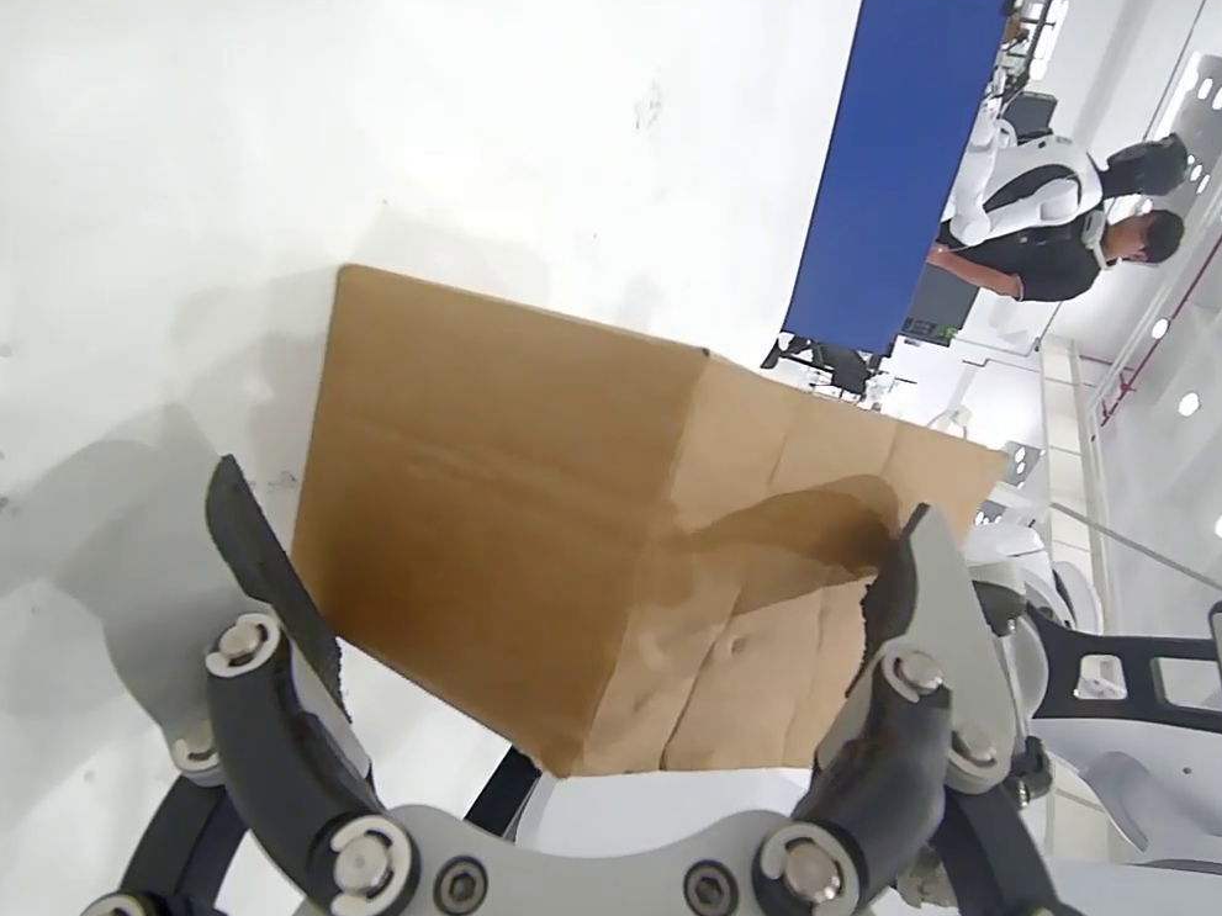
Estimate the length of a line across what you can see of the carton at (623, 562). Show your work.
Actual size ≈ 7.9 cm
Endpoints: (571, 777), (678, 342)
Size in pixels = sqrt((678 - 571)^2 + (777 - 342)^2) = 448 px
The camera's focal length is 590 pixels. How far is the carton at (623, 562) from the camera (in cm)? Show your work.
Distance = focal length * actual size / size in pixels = 590 * 7.9 / 448 = 10.4 cm
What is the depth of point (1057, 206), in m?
1.82
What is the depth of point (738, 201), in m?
0.35
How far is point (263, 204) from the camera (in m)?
0.10
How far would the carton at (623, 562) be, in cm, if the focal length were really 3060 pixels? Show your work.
Distance = focal length * actual size / size in pixels = 3060 * 7.9 / 448 = 54.0 cm
